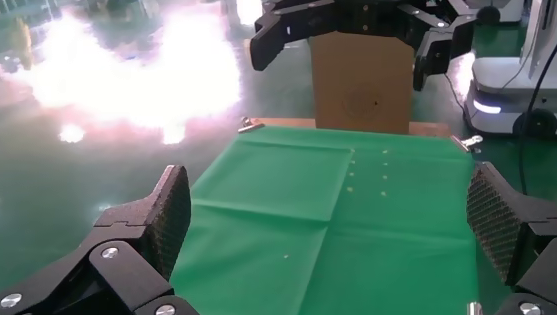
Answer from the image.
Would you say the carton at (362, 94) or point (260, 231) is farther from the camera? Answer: The carton at (362, 94).
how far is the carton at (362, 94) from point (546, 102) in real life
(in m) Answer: 1.04 meters.
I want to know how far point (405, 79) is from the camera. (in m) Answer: 1.74 meters.
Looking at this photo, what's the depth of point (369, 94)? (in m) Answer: 1.80 meters.
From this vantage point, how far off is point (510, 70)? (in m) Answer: 2.30 meters.
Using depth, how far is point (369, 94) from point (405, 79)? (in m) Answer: 0.16 meters.
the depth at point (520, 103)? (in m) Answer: 2.21 meters.
